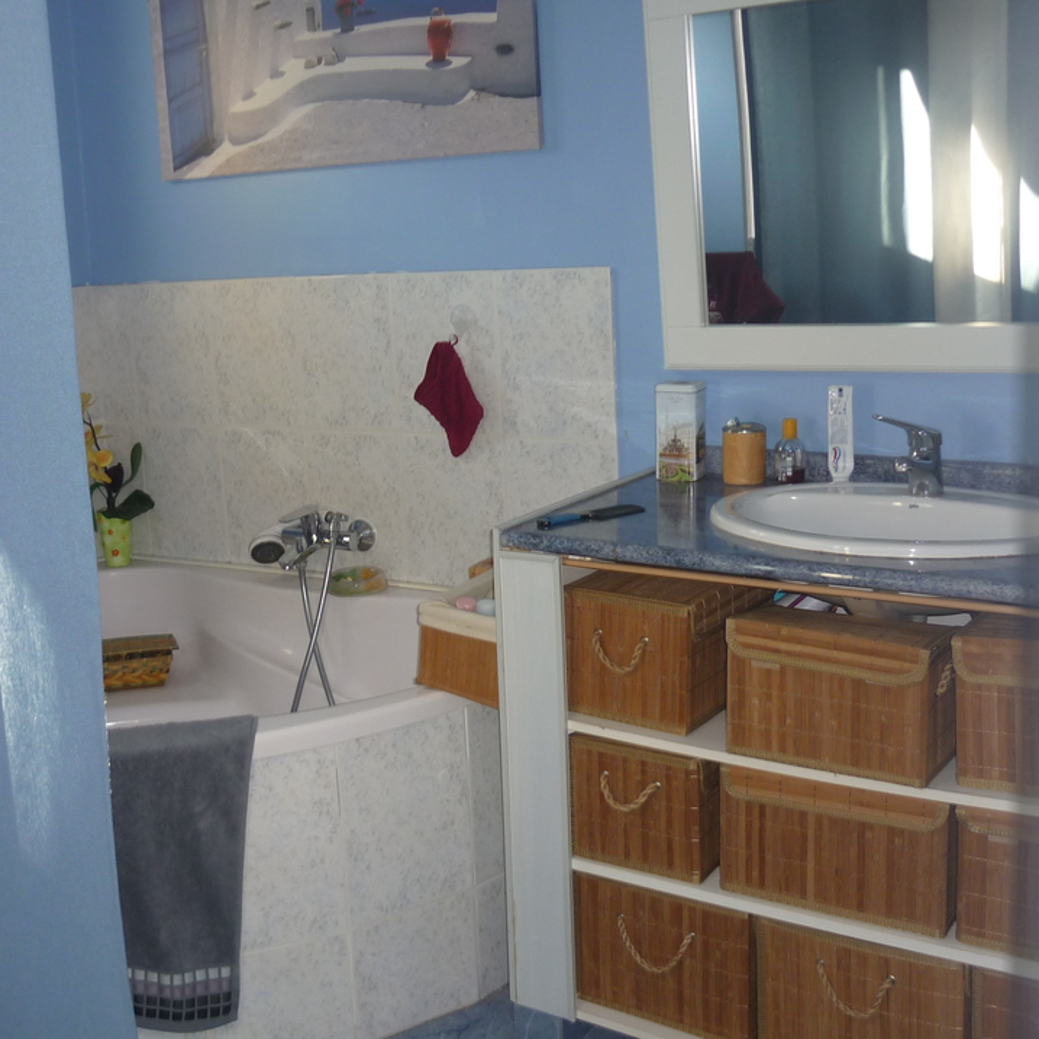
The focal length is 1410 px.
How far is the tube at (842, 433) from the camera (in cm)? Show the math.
Opposite edges: (841, 385), (840, 482)
True span: about 15.9 cm
Span in pixels = sqrt((841 - 840)^2 + (482 - 385)^2) = 97 px
Depth = focal length * true span / span in pixels = 1410 * 15.9 / 97 = 231.1 cm
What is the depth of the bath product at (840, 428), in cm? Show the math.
Opposite edges: (841, 385), (840, 482)
True span: about 15.9 cm
Span in pixels = sqrt((841 - 840)^2 + (482 - 385)^2) = 97 px
Depth = focal length * true span / span in pixels = 1410 * 15.9 / 97 = 231.1 cm
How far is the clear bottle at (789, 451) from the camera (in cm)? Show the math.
Opposite edges: (787, 417), (790, 483)
True span: about 11.4 cm
Span in pixels = sqrt((790 - 787)^2 + (483 - 417)^2) = 66 px
Depth = focal length * true span / span in pixels = 1410 * 11.4 / 66 = 243.5 cm
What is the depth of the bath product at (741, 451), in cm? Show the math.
Opposite edges: (736, 417), (736, 485)
True span: about 11.9 cm
Span in pixels = 485 - 417 = 68 px
Depth = focal length * true span / span in pixels = 1410 * 11.9 / 68 = 246.8 cm
